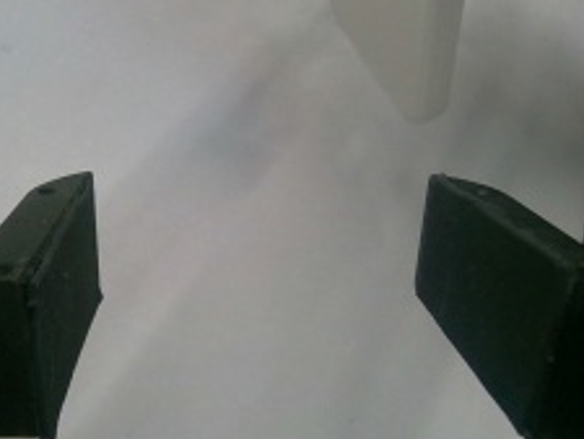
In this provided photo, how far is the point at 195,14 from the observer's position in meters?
0.255

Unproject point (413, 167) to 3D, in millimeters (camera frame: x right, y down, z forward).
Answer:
(53, -23, 263)

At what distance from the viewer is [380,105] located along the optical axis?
0.275 m

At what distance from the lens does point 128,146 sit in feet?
0.675

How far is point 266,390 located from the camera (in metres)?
0.183

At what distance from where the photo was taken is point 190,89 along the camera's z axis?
0.759 ft

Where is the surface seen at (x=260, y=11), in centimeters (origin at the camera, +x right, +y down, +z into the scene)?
(-1.6, -10.2, 27.4)

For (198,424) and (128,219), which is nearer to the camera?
(198,424)

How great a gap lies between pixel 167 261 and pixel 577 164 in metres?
0.228

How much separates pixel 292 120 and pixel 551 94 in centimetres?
17.0

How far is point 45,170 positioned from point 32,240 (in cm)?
12.3

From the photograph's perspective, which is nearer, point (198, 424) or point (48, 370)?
point (48, 370)

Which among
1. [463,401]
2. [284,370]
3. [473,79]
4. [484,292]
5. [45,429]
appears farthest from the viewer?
[473,79]

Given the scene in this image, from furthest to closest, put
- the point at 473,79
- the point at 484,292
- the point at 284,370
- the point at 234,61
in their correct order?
the point at 473,79 > the point at 234,61 > the point at 284,370 > the point at 484,292

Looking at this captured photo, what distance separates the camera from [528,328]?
0.086 meters

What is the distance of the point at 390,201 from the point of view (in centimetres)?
24.7

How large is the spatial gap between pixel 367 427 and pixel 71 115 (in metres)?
0.152

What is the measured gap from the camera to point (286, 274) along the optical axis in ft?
0.682

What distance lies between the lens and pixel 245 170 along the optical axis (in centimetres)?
22.3

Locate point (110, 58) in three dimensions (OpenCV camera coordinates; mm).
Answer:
(-75, -66, 222)

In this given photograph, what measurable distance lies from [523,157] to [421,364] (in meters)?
0.137

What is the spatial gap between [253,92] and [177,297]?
10.4cm

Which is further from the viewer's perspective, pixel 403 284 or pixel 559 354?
pixel 403 284
